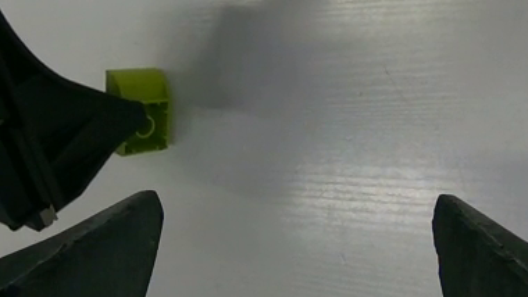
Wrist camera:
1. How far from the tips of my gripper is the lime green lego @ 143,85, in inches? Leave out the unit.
7.8
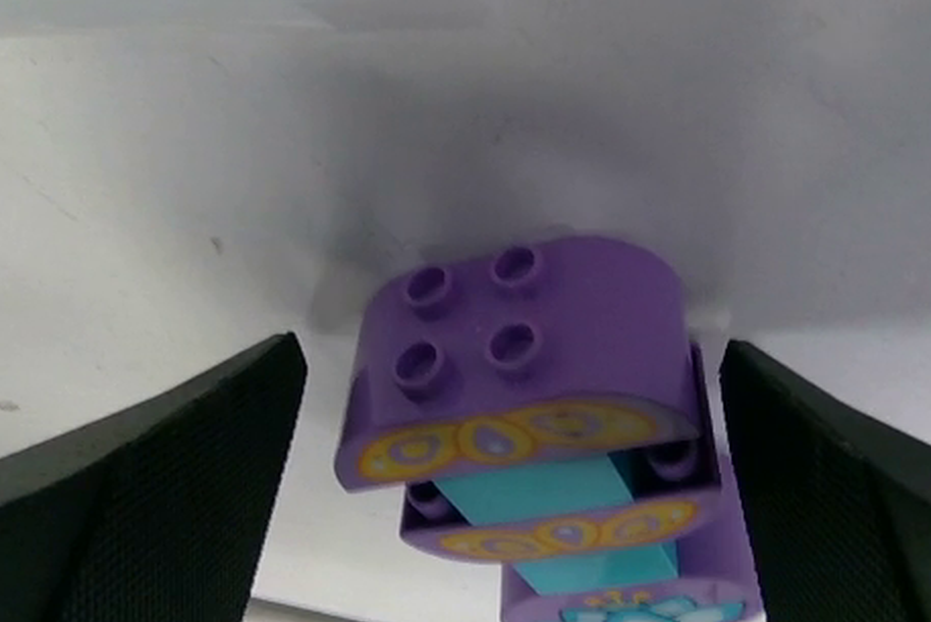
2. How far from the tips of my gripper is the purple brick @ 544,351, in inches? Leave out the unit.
1.2
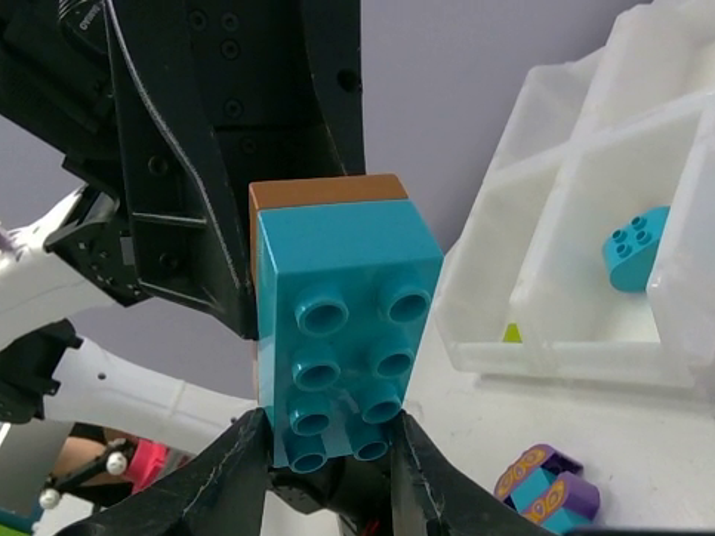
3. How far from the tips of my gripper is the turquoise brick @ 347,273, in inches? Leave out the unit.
2.3
